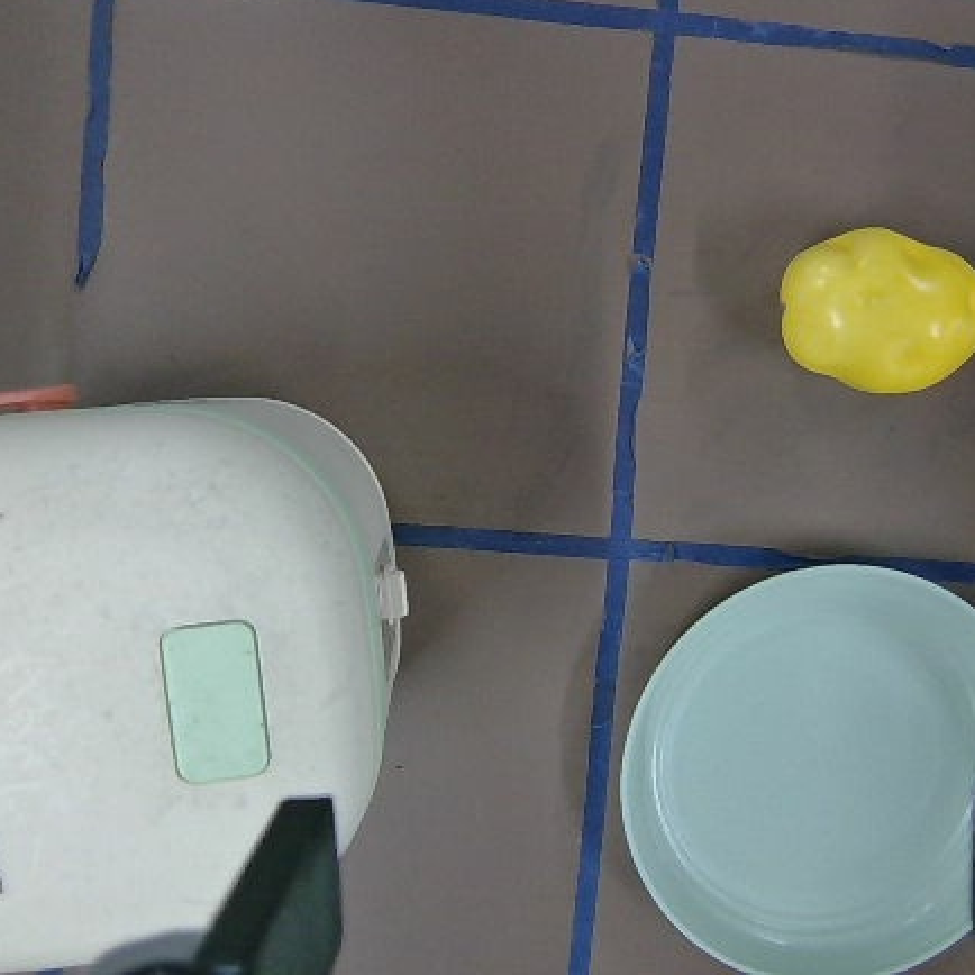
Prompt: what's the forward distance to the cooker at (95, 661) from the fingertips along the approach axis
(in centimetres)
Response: Approximately 13 centimetres.

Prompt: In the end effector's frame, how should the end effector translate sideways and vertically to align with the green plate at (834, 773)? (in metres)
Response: Move 0.11 metres right and 0.13 metres down.

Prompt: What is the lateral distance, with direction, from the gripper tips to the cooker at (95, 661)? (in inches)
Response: For the cooker at (95, 661): 6 inches left.

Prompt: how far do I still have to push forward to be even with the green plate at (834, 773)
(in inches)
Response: 13 inches forward.

